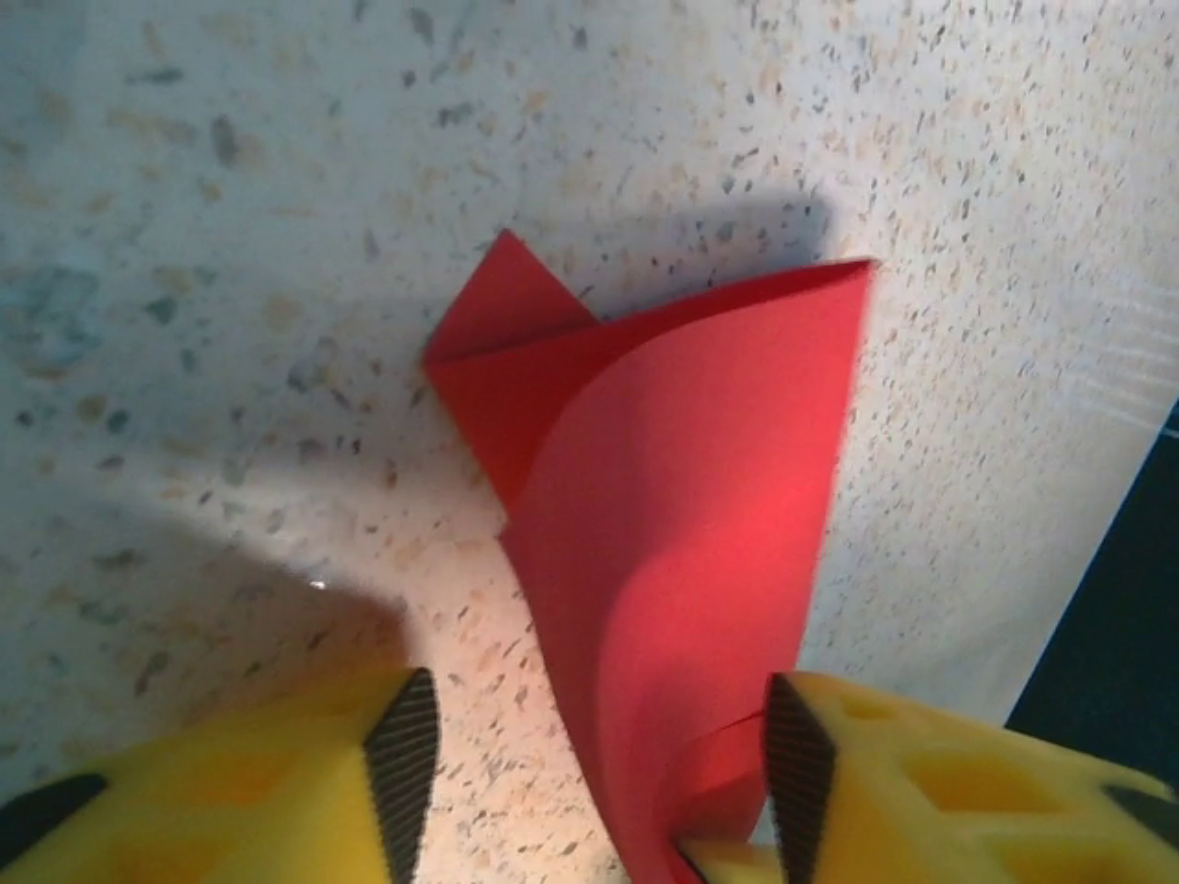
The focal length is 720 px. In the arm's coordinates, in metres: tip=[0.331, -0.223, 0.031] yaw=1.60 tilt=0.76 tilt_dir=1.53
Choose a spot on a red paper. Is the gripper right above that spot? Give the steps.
Red paper: pixel (656, 446)
Where the gripper would land: (503, 622)
Error right in the picture ≈ 0.023 m
Error up in the picture ≈ 0.025 m
Picture right, in the arm's axes = (cos(yaw), sin(yaw)) = (cos(1.60), sin(1.60)) = (-0.029, 1.000)
Picture up, in the arm's axes = (-sin(yaw), cos(yaw)) = (-1.000, -0.029)
Move = error right × picture right + error up × picture up = 0.023 × (-0.029, 1.000) + 0.025 × (-1.000, -0.029) = (-0.026, 0.022) m
Target = tip + move = (0.331, -0.223) + (-0.026, 0.022) = (0.305, -0.201) m
Length of the move = √((-0.026)² + 0.022²) = 0.034 m
Lined up (within 0.02 m)? 0.034 ≥ 0.02, so no
